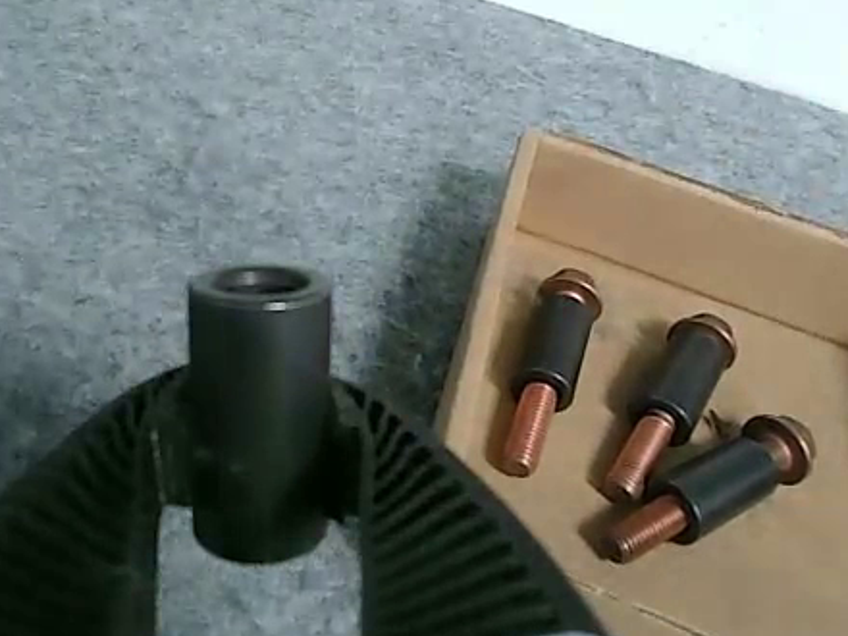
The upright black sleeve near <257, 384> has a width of 2.1 centimetres.
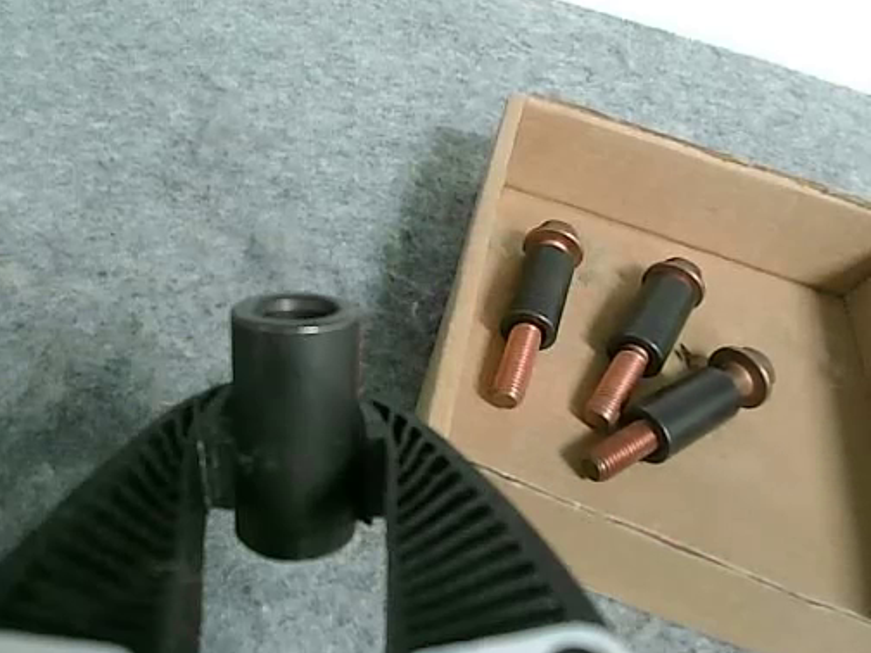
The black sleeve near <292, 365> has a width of 2.4 centimetres.
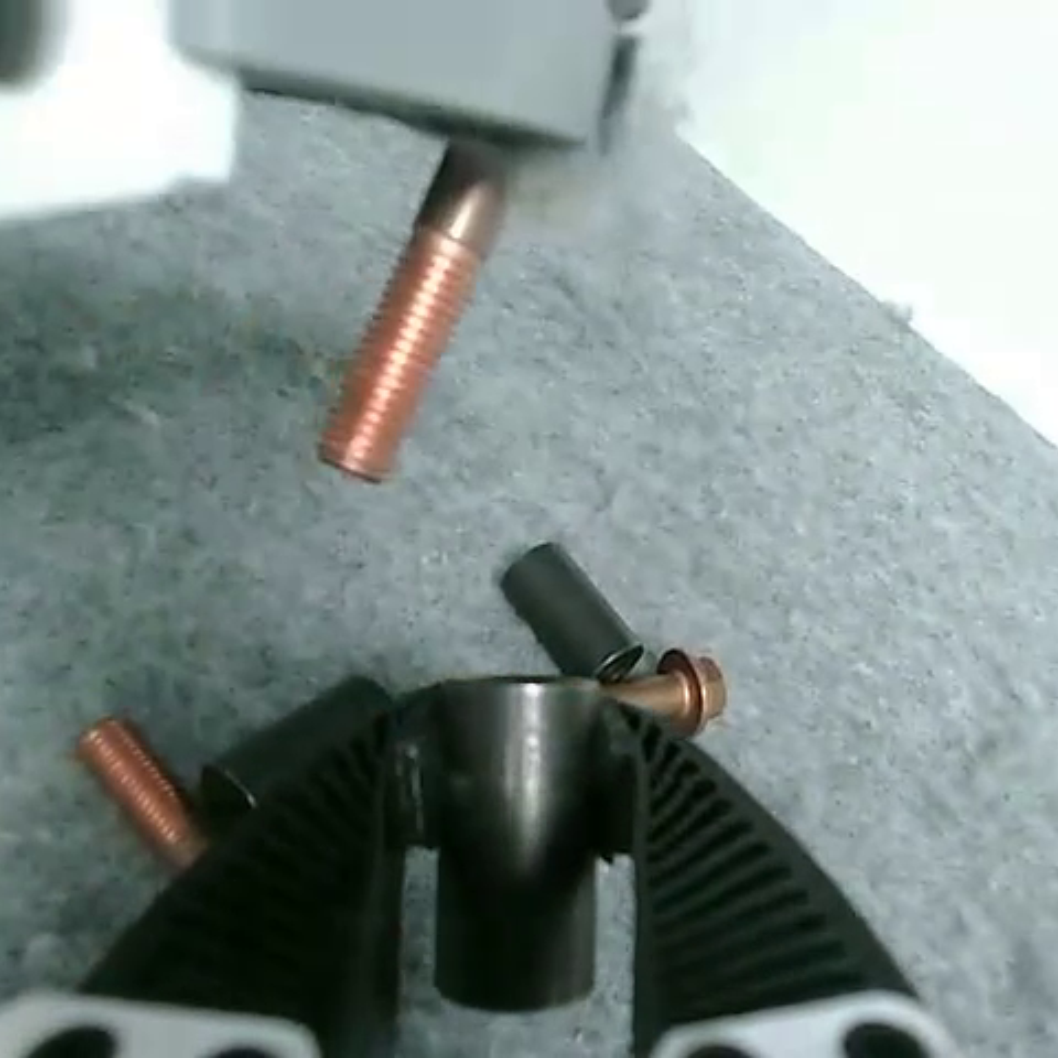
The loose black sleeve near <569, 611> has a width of 1.8 centimetres.
